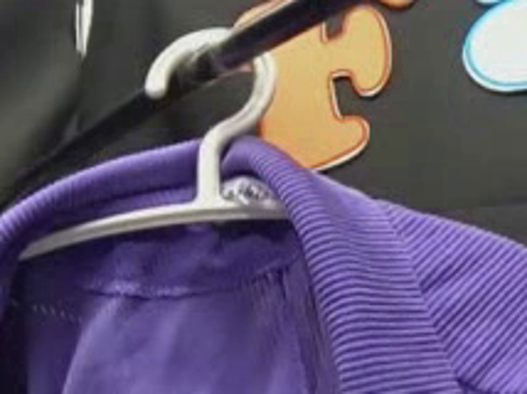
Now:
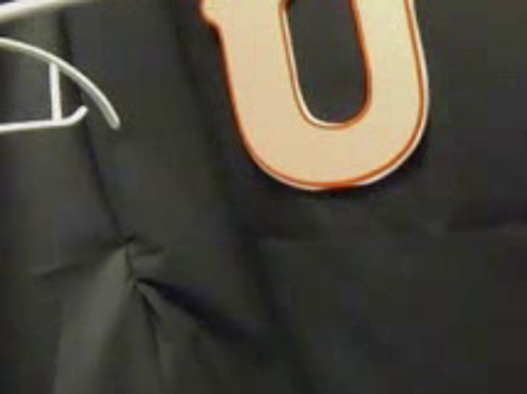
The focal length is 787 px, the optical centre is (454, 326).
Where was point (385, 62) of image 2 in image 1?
hidden
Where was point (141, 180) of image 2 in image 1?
out of view
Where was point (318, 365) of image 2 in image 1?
out of view
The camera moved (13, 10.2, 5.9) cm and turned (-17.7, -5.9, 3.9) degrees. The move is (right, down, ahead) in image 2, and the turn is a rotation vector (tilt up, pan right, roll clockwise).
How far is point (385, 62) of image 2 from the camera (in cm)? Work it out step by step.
Match in image 1: hidden, so can't triangulate
Depth by eye ~ 81.1 cm
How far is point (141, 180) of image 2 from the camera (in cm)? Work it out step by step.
Match in image 1: out of view, so can't triangulate
Depth by eye ~ 104.7 cm
